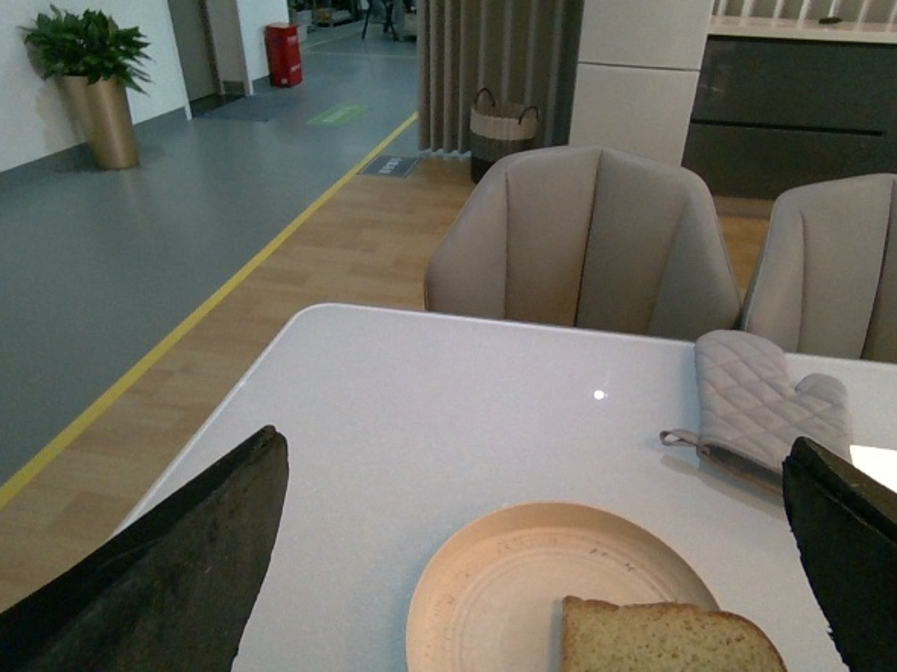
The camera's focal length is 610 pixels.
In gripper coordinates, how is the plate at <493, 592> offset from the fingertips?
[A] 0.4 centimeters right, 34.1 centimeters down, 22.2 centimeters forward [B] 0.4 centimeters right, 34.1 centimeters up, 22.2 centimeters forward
[A]
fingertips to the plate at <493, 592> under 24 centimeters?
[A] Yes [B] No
[B]
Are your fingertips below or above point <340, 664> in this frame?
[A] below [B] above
[B]
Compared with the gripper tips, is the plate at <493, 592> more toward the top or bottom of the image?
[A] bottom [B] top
[A]
